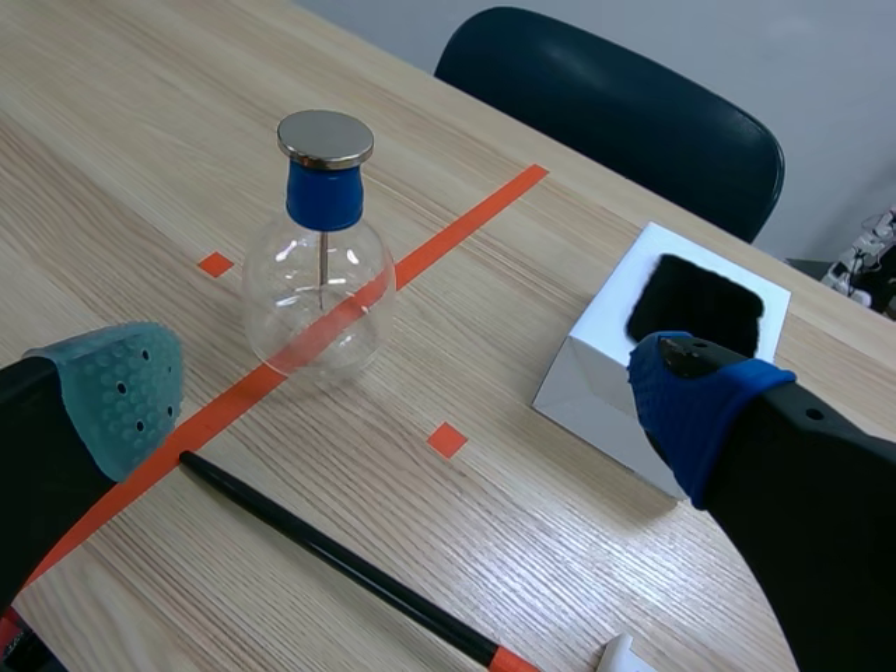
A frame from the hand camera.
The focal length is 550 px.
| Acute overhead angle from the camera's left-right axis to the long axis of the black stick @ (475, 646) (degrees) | 30 |
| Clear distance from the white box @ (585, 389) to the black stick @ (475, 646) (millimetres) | 145 |
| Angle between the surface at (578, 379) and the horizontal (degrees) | 89 |
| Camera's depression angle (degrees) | 50 |
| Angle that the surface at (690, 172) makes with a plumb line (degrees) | 37 |
